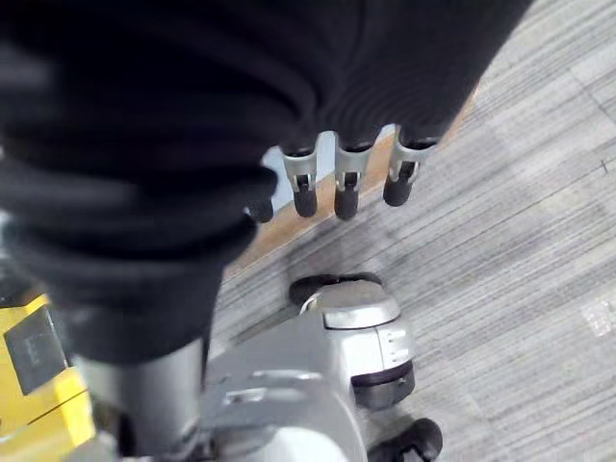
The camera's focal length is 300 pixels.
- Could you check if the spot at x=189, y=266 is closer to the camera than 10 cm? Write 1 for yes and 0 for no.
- 1
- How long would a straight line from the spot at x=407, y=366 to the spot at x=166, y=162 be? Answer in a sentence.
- The vector from the spot at x=407, y=366 to the spot at x=166, y=162 has a length of 27.7 cm.
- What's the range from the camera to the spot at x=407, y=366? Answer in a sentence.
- The z-distance from the camera to the spot at x=407, y=366 is 27.1 cm.
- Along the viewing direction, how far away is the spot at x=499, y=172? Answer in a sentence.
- The camera is separated from the spot at x=499, y=172 by 52.2 cm.
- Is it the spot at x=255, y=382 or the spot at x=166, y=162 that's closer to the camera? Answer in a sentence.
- Of the spot at x=255, y=382 and the spot at x=166, y=162, the one in front from the camera's view is the spot at x=166, y=162.
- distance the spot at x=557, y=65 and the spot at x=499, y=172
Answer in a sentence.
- The distance separating the spot at x=557, y=65 and the spot at x=499, y=172 is roughly 19.9 cm.
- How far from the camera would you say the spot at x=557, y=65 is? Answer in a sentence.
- The distance between the lens and the spot at x=557, y=65 is 50.2 cm.
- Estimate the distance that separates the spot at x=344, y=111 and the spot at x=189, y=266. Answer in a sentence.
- The segment joining the spot at x=344, y=111 and the spot at x=189, y=266 has a length of 6.0 cm.
